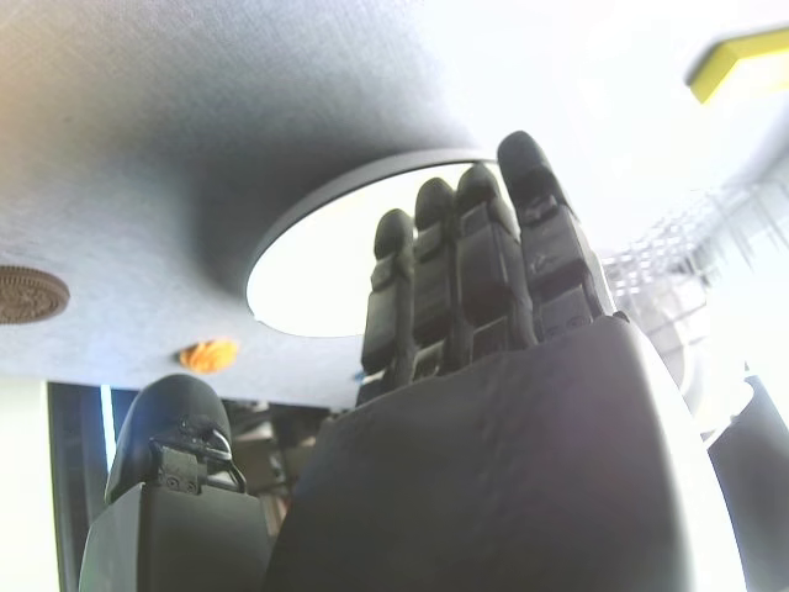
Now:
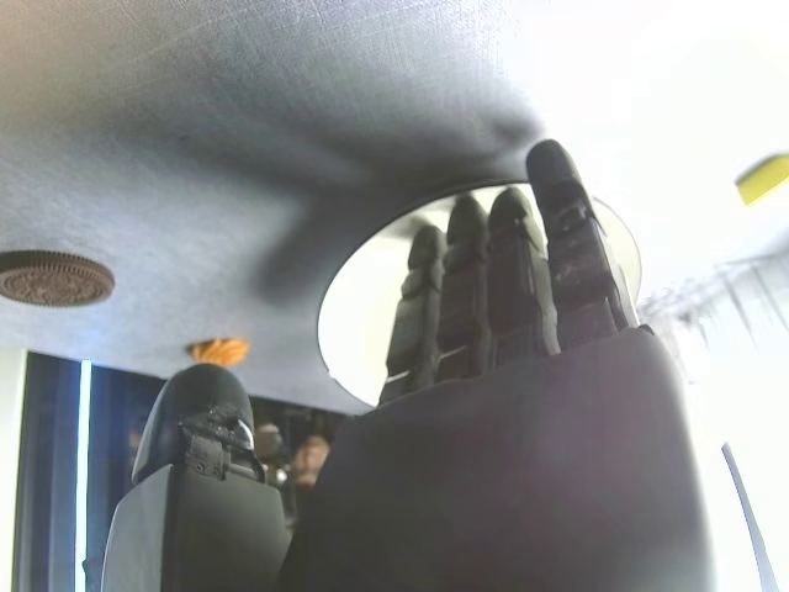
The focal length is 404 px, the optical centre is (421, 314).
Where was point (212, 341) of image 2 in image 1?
[196, 345]
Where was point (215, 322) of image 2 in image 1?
[189, 324]
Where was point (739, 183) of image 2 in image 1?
[689, 81]
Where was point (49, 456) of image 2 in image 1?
[82, 487]
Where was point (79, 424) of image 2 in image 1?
[107, 453]
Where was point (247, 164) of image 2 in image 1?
[142, 140]
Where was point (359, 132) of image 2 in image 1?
[240, 84]
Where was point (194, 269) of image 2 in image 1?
[141, 266]
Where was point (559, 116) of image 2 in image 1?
[449, 32]
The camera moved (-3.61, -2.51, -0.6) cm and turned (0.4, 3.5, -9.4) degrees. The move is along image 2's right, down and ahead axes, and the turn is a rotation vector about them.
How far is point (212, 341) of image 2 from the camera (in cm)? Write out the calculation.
Match in image 1: (196, 345)
Lens distortion: small
Corrected for the turn = (196, 345) rotated by (-0.4, -3.5, 9.4) degrees = (160, 308)
Parallax in x = 160 − 212 = -52 px
Pixels from centre = 160 − 421 = -261 px
Depth = (focal length × move right − pixels from centre × move ahead) / parallax = (404 × (-3.61) − (-261) × (-0.6)) / (-52) = (-1458.44 − 156.6) / (-52) = -1615.04 / (-52) = 31.1 cm
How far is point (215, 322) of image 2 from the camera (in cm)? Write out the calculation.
Match in image 1: (189, 324)
Lens distortion: small
Corrected for the turn = (189, 324) rotated by (-0.4, -3.5, 9.4) degrees = (156, 286)
Parallax in x = 156 − 215 = -59 px
Pixels from centre = 156 − 421 = -265 px
Depth = (focal length × move right − pixels from centre × move ahead) / parallax = (404 × (-3.61) − (-265) × (-0.6)) / (-59) = (-1458.44 − 159) / (-59) = -1617.44 / (-59) = 27.4 cm
